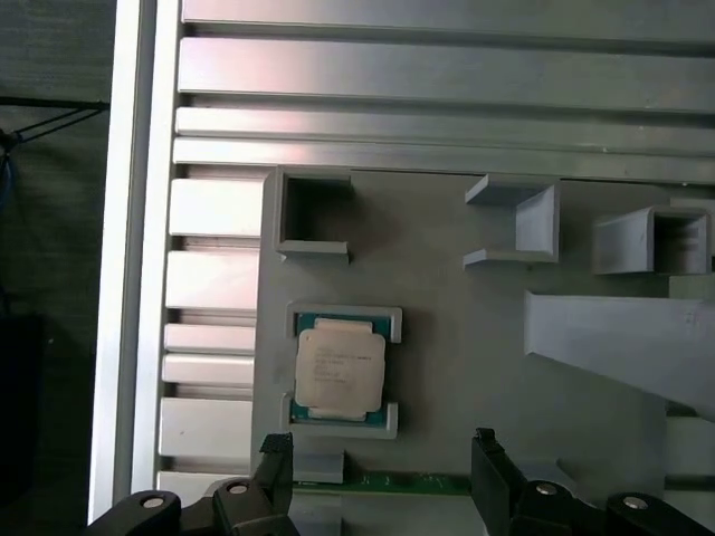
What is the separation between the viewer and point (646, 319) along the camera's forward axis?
0.135 meters

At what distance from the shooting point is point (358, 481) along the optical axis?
0.707 ft

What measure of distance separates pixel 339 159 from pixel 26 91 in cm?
128.7

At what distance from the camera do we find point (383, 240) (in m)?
0.234

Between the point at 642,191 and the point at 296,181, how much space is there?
0.185m

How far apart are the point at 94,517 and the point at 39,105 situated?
99.6cm

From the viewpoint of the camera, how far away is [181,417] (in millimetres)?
239

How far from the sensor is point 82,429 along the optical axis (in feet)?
3.560

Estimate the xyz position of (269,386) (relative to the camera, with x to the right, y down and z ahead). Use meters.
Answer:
(-0.045, 0.060, 0.231)

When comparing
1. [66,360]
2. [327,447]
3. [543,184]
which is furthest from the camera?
[66,360]

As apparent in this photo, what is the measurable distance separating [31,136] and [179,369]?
1.077 m

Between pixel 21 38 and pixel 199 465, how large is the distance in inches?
54.49

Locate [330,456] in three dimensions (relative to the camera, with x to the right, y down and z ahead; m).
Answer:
(-0.013, 0.094, 0.227)

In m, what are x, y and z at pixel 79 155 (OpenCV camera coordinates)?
(-0.705, -0.299, 1.123)

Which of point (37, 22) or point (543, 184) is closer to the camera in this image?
point (543, 184)

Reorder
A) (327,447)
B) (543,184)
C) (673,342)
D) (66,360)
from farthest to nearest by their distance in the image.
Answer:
(66,360), (327,447), (543,184), (673,342)

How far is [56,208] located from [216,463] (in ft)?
3.770

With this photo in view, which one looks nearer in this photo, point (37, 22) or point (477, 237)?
point (477, 237)

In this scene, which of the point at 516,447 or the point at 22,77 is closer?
the point at 516,447

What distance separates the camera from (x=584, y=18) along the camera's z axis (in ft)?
0.806

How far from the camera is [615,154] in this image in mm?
243

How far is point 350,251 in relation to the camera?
0.234 m

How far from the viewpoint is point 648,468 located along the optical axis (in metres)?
0.231
